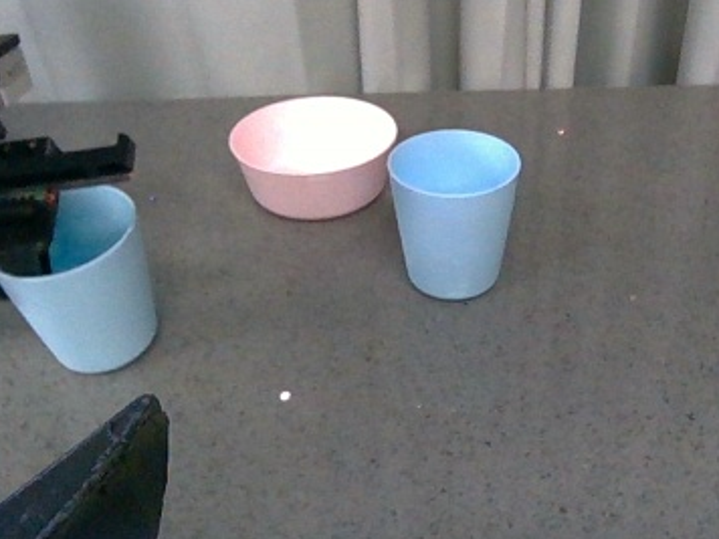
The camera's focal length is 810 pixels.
How big is the gap between the gripper tips and the cup near (455, 178), in m? ~0.408 m
